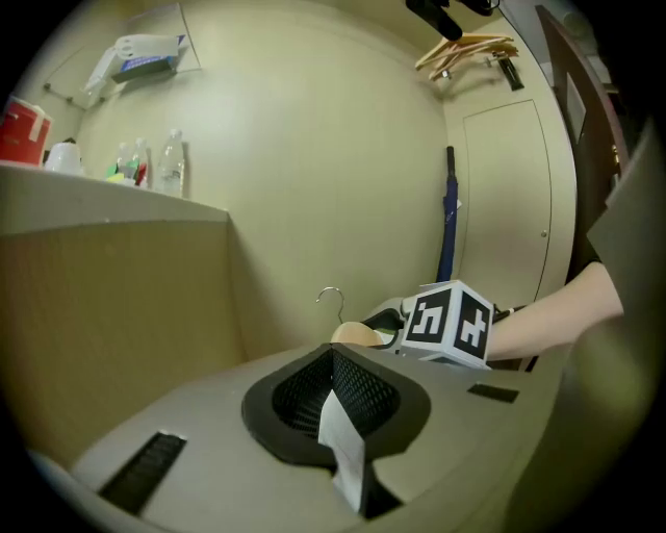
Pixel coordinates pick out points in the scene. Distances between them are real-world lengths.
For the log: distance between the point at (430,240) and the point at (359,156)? Around 18.7 in.
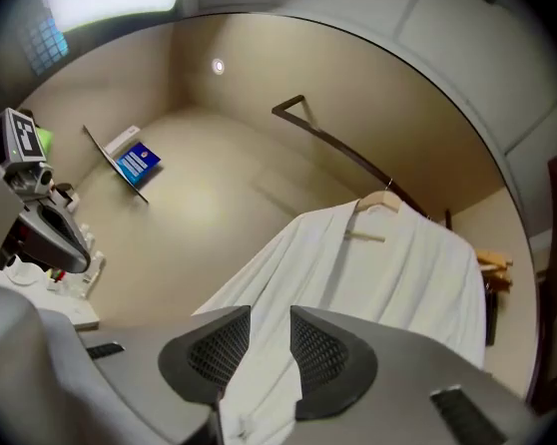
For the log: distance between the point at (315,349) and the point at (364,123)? Around 26.1 in.
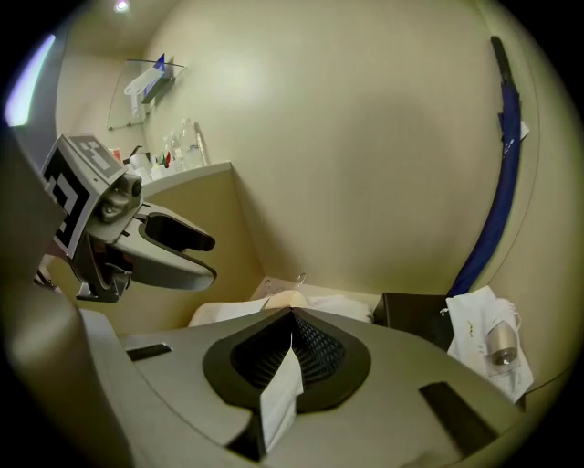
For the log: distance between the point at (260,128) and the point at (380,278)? Around 24.9 in.
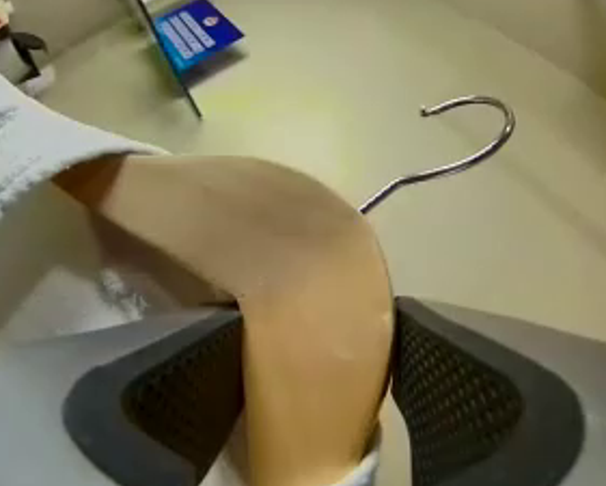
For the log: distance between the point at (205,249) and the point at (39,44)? Around 32.9 in.
